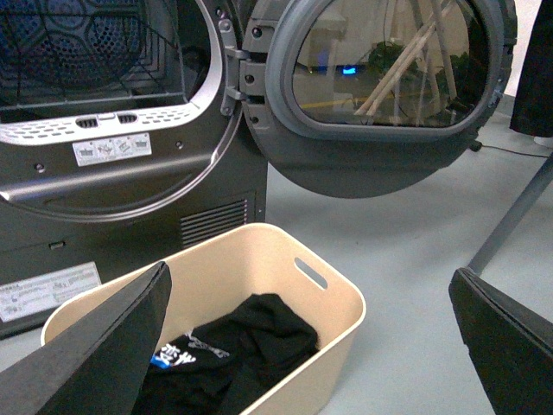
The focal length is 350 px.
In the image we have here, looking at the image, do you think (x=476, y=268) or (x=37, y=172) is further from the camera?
(x=476, y=268)

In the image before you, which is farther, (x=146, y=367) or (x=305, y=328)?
(x=305, y=328)

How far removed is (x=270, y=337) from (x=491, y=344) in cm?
48.9

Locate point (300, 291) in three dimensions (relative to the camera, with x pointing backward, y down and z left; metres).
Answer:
(-0.554, 0.127, -0.039)

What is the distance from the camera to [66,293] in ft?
2.031

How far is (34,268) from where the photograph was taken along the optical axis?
0.572 m

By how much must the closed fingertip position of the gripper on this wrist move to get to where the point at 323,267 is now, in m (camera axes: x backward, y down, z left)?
(-0.394, 0.060, -0.058)

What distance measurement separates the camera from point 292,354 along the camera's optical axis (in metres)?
0.518

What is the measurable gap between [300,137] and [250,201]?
201 mm

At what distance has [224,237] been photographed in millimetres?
572

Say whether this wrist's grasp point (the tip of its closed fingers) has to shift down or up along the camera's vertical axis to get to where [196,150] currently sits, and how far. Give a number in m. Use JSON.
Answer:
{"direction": "up", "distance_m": 0.135}

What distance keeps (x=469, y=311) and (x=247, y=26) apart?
1.807 ft

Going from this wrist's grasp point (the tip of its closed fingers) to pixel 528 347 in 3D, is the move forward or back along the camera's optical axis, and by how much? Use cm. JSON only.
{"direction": "back", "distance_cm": 2.9}

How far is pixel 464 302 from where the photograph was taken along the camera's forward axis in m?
0.093

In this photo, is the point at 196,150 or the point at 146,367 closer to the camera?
the point at 146,367

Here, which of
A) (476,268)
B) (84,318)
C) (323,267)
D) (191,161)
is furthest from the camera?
(476,268)

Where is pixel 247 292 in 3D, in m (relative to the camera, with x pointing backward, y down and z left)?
(-0.634, 0.147, 0.053)

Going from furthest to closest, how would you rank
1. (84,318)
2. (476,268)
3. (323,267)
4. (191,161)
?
(476,268)
(191,161)
(323,267)
(84,318)

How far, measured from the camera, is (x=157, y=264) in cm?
9.7

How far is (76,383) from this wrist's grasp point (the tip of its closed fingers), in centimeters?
6.3

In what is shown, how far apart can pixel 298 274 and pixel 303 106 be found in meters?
0.275

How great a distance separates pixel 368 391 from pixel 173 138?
20.94 inches

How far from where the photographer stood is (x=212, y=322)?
1.922 feet

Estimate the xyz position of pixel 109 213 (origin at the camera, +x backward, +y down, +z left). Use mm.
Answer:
(-601, 1, 292)

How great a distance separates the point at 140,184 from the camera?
611mm

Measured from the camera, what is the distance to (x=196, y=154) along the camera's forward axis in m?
0.647

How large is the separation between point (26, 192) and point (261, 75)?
0.406m
